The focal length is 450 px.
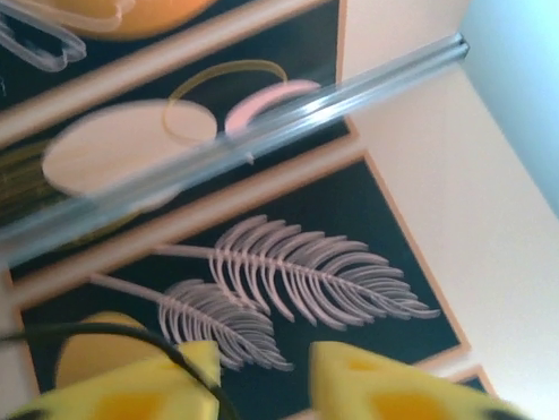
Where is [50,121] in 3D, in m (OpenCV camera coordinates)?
(-0.265, -0.102, 0.501)

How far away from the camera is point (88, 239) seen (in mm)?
727

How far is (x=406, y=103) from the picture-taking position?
2.364 feet

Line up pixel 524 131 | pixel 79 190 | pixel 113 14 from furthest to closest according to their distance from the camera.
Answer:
pixel 524 131
pixel 79 190
pixel 113 14

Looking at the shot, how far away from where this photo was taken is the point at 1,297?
0.717 meters

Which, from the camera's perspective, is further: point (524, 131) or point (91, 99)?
point (524, 131)

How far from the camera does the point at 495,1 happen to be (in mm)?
2053

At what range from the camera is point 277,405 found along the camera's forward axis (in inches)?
25.35

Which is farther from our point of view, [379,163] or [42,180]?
[379,163]

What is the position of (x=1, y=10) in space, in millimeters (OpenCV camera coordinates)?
(-227, -163, 347)

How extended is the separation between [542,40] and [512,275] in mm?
1701

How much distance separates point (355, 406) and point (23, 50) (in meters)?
0.445

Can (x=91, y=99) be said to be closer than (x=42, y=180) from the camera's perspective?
Yes

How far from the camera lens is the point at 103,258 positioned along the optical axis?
2.358 ft

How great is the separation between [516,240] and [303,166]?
32.7 cm

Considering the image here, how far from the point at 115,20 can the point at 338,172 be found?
40.8 centimetres

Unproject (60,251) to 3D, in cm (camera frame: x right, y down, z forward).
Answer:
(-36.4, 7.0, 72.7)

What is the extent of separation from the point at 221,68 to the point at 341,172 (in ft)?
0.860

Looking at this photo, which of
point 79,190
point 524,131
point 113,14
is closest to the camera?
point 113,14

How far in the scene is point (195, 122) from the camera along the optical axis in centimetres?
64.0

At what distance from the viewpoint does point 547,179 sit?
2.255 meters

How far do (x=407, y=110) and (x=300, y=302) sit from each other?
34.7 cm

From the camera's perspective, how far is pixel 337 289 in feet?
2.203
